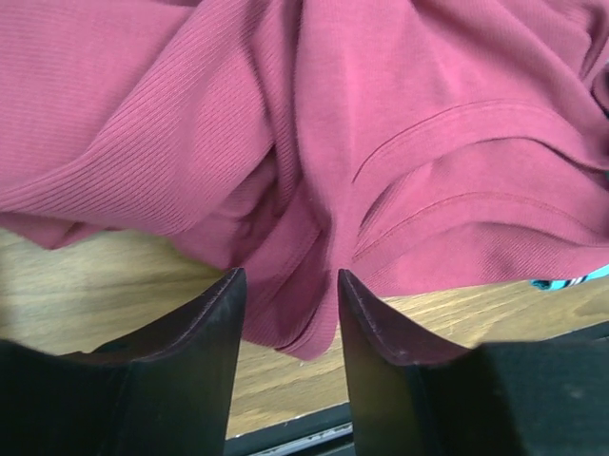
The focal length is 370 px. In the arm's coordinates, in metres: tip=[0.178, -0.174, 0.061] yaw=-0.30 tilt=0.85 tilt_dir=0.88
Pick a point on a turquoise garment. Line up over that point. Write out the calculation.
Turquoise garment: pixel (548, 285)
Where the gripper would land: (279, 272)
Error right in the image ≈ 0.179 m
Error up in the image ≈ -0.025 m
Image right, in the arm's axes = (cos(yaw), sin(yaw)) = (cos(-0.30), sin(-0.30)) = (0.955, -0.296)
Image up, in the arm's axes = (-sin(yaw), cos(yaw)) = (0.296, 0.955)
Move = error right × image right + error up × image up = 0.179 × (0.955, -0.296) + (-0.025) × (0.296, 0.955) = (0.164, -0.077) m
New position = tip + move = (0.178, -0.174) + (0.164, -0.077) = (0.342, -0.251) m
Distance to move = √(0.164² + (-0.077)²) = 0.181 m
Lined up already (within 0.02 m)? 0.181 ≥ 0.02, so no
